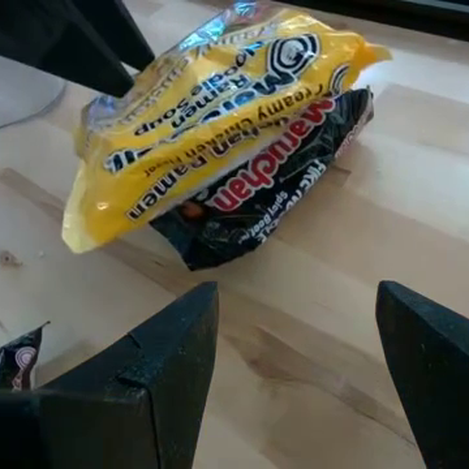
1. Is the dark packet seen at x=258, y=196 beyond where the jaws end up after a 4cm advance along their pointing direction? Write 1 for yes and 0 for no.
1
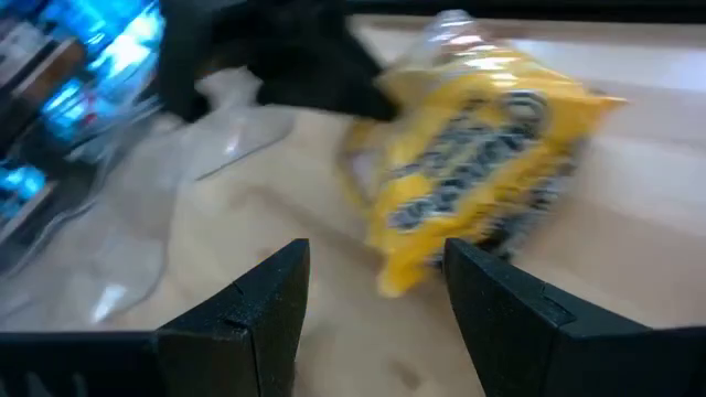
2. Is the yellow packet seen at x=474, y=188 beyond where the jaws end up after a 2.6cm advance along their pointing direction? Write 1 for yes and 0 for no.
1
